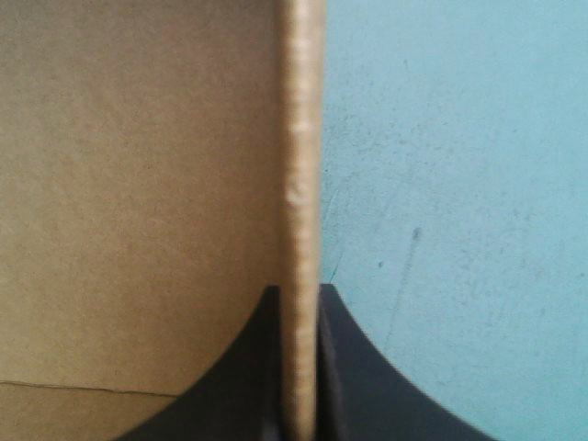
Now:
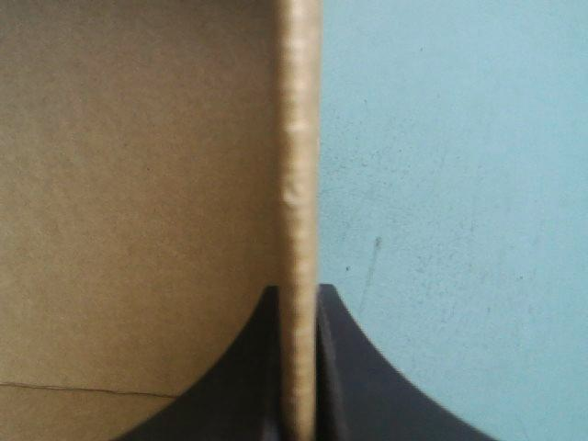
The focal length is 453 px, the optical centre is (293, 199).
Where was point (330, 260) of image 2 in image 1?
[360, 254]
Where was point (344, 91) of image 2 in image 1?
[379, 50]
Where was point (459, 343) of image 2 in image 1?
[507, 349]
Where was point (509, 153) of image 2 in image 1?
[577, 126]
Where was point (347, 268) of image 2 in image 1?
[380, 264]
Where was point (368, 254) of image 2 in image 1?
[405, 247]
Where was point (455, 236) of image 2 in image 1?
[507, 226]
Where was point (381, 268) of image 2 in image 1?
[420, 264]
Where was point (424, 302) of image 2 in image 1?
[469, 303]
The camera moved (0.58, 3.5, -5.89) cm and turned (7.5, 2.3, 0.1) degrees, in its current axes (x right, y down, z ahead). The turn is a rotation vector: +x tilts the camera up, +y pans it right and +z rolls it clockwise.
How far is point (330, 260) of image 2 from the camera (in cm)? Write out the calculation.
Same point in image 1: (360, 254)
Lens distortion: small
With the camera's turn undone = (360, 254) rotated by (-7.5, -2.3, -0.1) degrees = (343, 315)
Shift in y = 315 - 260 = 55 px
Pixels from centre = 315 - 199 = 116 px
Depth = (focal length * move down - pixels from centre * move ahead) / shift = (453 * 3.5 - 116 * (-5.89)) / 55 = (1585.5 - (-683.24)) / 55 = 2268.74 / 55 = 41.2 cm
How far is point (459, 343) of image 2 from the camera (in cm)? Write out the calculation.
Same point in image 1: (507, 349)
Lens distortion: small
With the camera's turn undone = (507, 349) rotated by (-7.5, -2.3, -0.1) degrees = (496, 414)
Shift in y = 414 - 343 = 71 px
Pixels from centre = 414 - 199 = 215 px
Depth = (focal length * move down - pixels from centre * move ahead) / shift = (453 * 3.5 - 215 * (-5.89)) / 71 = (1585.5 - (-1266.35)) / 71 = 2851.85 / 71 = 40.2 cm
